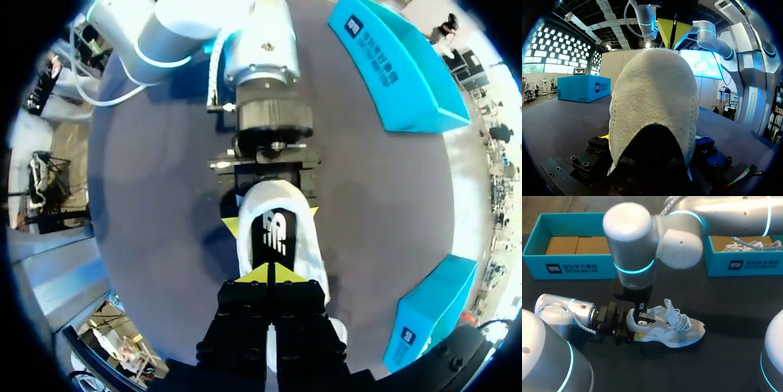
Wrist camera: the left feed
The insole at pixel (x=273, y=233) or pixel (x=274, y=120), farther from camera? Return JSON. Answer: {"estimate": "insole at pixel (x=273, y=233)"}
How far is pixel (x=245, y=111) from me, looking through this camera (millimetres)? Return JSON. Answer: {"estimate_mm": 119}
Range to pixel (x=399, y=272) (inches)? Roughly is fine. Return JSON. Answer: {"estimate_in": 11}
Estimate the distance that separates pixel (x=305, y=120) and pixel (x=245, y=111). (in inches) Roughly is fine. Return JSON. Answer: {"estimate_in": 2}
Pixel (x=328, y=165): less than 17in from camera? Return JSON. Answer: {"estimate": true}
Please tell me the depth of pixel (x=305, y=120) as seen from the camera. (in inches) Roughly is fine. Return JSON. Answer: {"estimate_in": 5}
